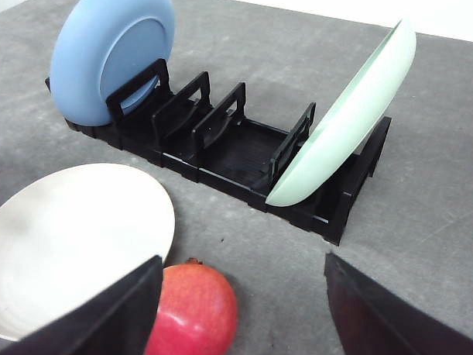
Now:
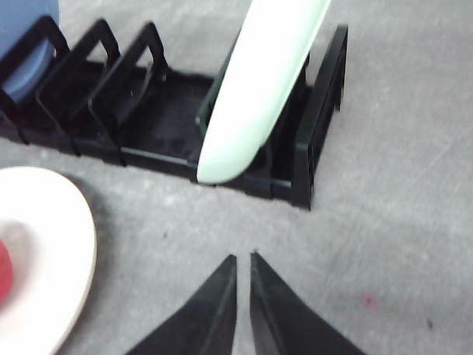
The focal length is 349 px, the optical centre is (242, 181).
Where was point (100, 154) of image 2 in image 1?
[180, 169]
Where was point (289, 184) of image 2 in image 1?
[326, 221]
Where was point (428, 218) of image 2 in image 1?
[428, 270]
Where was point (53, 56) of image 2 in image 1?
[154, 88]
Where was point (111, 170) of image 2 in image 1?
[186, 183]
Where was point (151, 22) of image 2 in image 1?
[244, 83]
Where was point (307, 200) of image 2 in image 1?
[338, 237]
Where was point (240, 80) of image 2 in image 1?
[325, 140]
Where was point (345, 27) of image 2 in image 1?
[389, 118]
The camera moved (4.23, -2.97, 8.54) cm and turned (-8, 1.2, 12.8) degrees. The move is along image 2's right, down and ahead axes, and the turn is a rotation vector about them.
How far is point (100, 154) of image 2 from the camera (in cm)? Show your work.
Same point in image 1: (180, 169)
Lens distortion: small
With the camera's turn undone = (180, 169) rotated by (8, -1.2, -12.8) degrees = (165, 135)
Parallax in x = 165 - 100 = 65 px
Pixels from centre = 165 - 242 = -77 px
Depth = (focal length * move right - pixels from centre * move ahead) / parallax = (349 * 4.23 - (-77) * 8.54) / 65 = (1476.27 - (-657.58)) / 65 = 2133.85 / 65 = 32.8 cm
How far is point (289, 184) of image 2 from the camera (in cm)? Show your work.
Same point in image 1: (326, 221)
Lens distortion: small
With the camera's turn undone = (326, 221) rotated by (8, -1.2, -12.8) degrees = (319, 154)
Parallax in x = 319 - 289 = 30 px
Pixels from centre = 319 - 242 = 77 px
Depth = (focal length * move right - pixels from centre * move ahead) / parallax = (349 * 4.23 - 77 * 8.54) / 30 = (1476.27 - 657.58) / 30 = 818.69 / 30 = 27.3 cm
